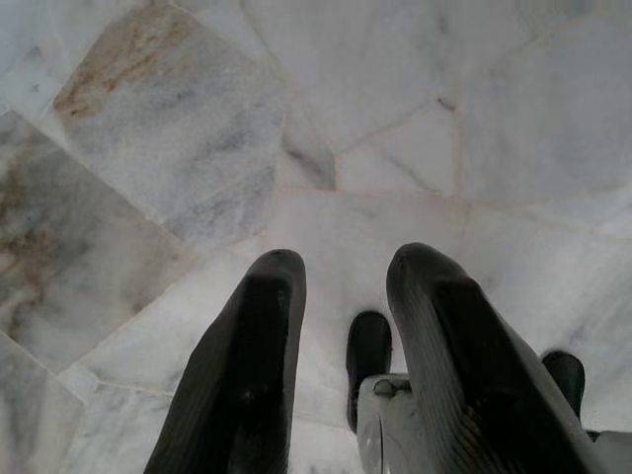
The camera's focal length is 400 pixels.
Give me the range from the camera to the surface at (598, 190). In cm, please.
approx. 66.3 cm
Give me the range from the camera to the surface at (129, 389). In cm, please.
approx. 71.1 cm
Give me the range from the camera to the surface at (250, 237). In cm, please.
approx. 69.5 cm
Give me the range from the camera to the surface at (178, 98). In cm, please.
approx. 70.8 cm
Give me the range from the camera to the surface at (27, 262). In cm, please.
approx. 72.8 cm
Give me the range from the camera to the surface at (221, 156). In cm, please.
approx. 70.0 cm
